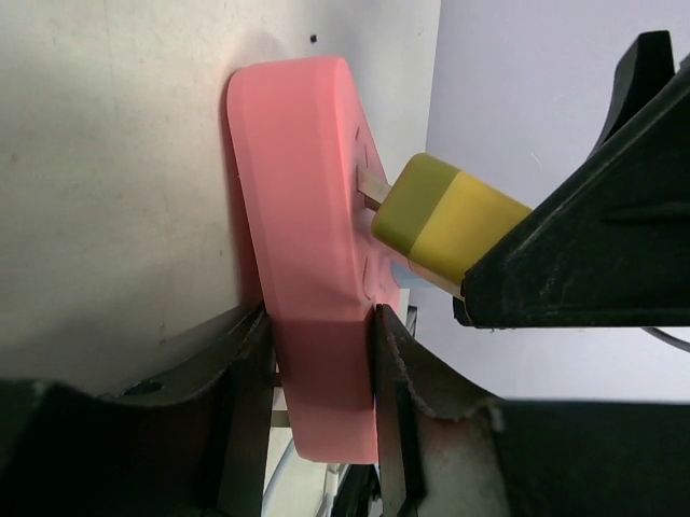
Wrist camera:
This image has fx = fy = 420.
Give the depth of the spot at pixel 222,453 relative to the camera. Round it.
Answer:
0.07 meters or so.
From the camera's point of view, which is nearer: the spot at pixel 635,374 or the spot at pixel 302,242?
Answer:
Going with the spot at pixel 302,242.
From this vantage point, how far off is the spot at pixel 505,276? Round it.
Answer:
Looks like 0.09 meters.
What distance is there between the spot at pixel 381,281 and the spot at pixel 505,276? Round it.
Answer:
The distance is about 0.07 meters.
